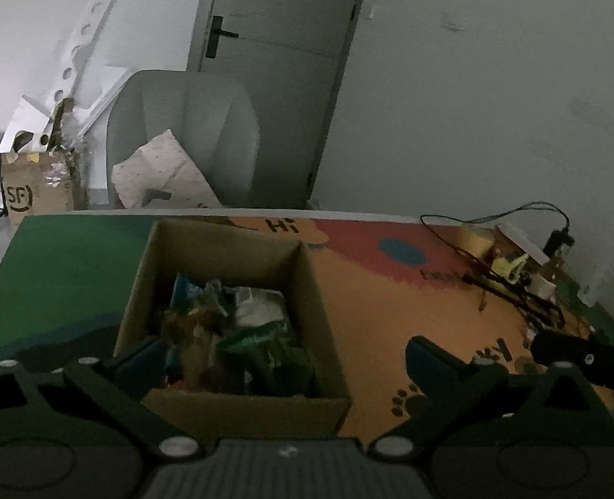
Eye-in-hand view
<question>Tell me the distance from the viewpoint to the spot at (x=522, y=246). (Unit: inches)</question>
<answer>Approximately 32.7 in</answer>
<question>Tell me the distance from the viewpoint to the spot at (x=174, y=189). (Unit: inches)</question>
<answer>Approximately 39.5 in</answer>
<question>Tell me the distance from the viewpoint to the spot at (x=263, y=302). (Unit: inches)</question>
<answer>Approximately 13.1 in</answer>
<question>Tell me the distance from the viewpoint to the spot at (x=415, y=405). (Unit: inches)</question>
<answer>Approximately 13.6 in</answer>
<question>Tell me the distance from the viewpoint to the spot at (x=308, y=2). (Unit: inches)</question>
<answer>Approximately 64.6 in</answer>
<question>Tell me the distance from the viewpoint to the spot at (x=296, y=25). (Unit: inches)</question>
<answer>Approximately 66.7 in</answer>
